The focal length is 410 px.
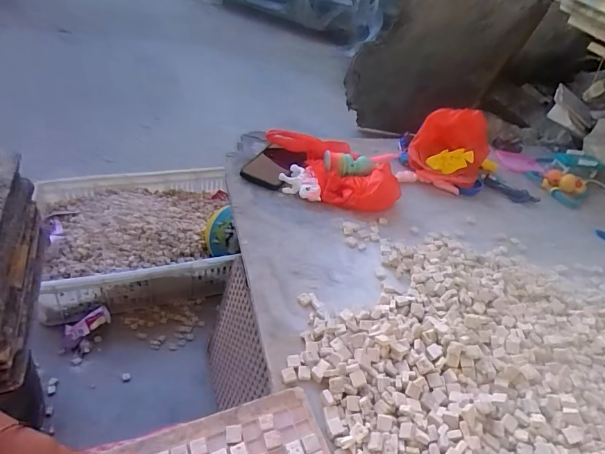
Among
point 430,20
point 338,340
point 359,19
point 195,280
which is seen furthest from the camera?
point 359,19

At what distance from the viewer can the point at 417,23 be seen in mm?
1279

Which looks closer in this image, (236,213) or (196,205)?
(236,213)

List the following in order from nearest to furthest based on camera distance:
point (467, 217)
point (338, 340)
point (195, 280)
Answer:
point (338, 340)
point (467, 217)
point (195, 280)

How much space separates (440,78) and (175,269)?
1.159 m

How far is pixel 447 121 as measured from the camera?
0.869 meters

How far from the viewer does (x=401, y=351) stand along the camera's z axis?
516mm

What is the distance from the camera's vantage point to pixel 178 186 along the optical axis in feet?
4.383

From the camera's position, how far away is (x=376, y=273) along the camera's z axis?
65.1cm

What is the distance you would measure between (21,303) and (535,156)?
45.82 inches

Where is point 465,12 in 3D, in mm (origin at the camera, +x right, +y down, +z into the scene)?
(483, -633, 1202)

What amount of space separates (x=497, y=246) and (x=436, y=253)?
151 millimetres

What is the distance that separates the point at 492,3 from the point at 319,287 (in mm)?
1044

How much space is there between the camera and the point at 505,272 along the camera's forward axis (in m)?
0.685

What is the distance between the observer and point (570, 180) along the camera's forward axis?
0.980 metres

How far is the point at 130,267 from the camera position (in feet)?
3.390

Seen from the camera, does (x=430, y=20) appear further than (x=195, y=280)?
Yes

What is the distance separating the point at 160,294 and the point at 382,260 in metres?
0.677

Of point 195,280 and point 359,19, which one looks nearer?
point 195,280

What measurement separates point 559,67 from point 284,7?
1.599 metres

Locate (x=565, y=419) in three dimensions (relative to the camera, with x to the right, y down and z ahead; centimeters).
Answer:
(30.1, 22.0, 46.2)

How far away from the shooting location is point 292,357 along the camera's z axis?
19.89 inches

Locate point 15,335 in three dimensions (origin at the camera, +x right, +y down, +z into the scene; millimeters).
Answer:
(-377, 143, 556)
